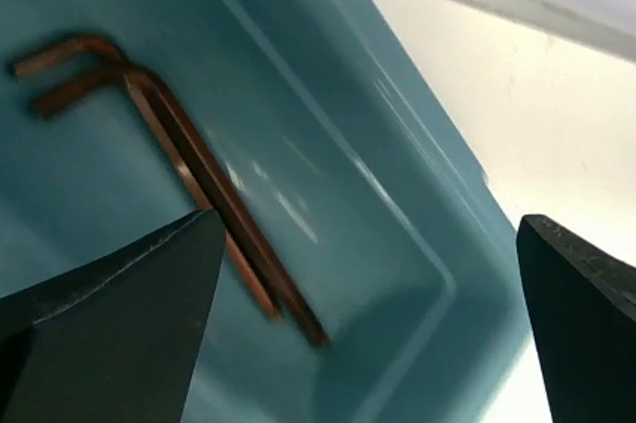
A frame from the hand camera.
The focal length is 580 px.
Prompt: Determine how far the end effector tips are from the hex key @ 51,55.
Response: 0.153 m

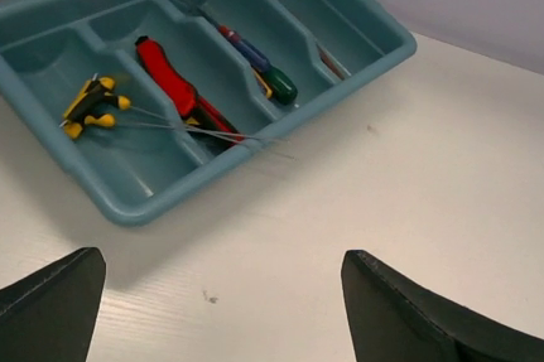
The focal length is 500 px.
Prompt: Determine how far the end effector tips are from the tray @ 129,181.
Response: 0.412 m

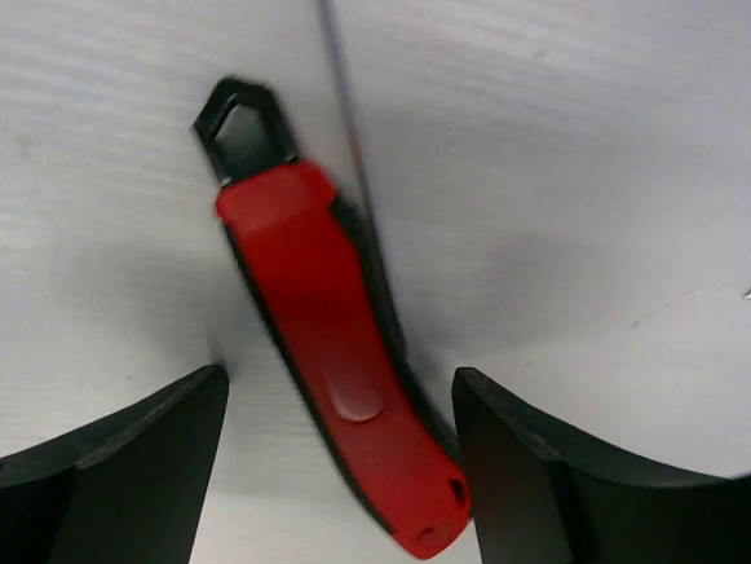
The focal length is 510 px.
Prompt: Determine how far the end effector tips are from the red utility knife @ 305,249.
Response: 0.051 m

